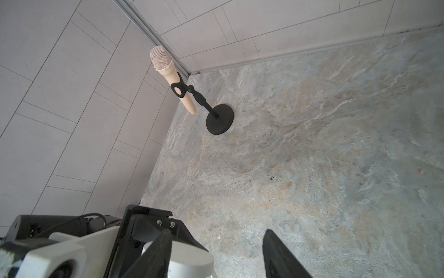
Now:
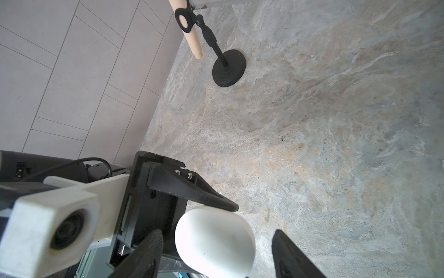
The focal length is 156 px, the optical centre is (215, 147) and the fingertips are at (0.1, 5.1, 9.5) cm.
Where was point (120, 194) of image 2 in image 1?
[110, 244]
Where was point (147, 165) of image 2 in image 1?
[133, 218]
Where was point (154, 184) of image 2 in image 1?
[137, 235]
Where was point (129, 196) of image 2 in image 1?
[117, 246]
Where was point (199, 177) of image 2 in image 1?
[182, 225]
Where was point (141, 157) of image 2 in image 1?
[130, 210]
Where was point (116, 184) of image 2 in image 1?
[106, 236]
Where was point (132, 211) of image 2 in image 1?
[117, 261]
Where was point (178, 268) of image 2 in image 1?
out of view
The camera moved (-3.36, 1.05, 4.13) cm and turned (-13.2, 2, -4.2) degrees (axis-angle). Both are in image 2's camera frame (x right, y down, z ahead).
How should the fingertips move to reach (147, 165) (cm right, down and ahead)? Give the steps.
Match in image 1: (133, 218)
Lens distortion: small, but non-square pixels can throw off triangulation
Estimated depth ≈ 14.4 cm
Right of the camera = (x - centre x) * depth / focal length = (147 - 215) * 14.4 / 156 = -6.3 cm
Down from the camera = (y - centre y) * depth / focal length = (165 - 147) * 14.4 / 156 = 1.7 cm
From the fingertips = (right, down, depth) - fingertips = (-6.3, 1.7, 14.4) - (0.1, 5.1, 9.5) = (-6.4, -3.4, 4.9) cm
Would closing now pinch that exact spot? no
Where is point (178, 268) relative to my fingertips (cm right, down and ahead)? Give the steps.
Match in image 1: out of view, so can't triangulate
Estimated depth ≈ 13.9 cm
Right of the camera ≈ -3.2 cm
Down from the camera ≈ 10.0 cm
From the fingertips = (right, down, depth) - fingertips = (-3.2, 10.0, 13.9) - (0.1, 5.1, 9.5) = (-3.3, 4.9, 4.4) cm
Would closing now pinch that exact spot? no
